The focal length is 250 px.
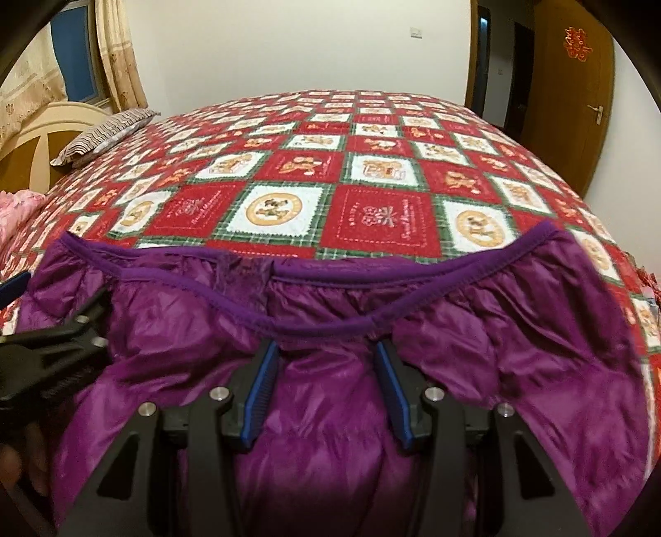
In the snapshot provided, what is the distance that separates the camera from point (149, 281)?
0.126 meters

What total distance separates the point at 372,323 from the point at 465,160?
1.106 ft

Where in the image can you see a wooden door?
(574, 95)

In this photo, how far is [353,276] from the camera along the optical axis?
122mm

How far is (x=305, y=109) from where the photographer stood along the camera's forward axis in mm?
534

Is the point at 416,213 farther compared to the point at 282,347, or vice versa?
the point at 416,213

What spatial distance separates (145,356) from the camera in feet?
0.306

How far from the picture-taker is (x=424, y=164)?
0.285m

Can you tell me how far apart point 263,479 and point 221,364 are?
58 mm

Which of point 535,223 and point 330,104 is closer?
point 535,223

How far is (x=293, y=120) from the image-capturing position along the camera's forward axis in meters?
0.451

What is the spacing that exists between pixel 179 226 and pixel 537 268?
0.920 ft

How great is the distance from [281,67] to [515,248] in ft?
6.618

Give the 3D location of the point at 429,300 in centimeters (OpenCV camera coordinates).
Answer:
(4.9, 0.8, 11.0)

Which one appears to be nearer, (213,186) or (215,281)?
(215,281)

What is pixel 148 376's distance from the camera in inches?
3.61

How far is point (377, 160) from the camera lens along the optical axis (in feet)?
0.952

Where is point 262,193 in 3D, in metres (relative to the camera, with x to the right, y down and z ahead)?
(-0.061, -0.090, 0.242)
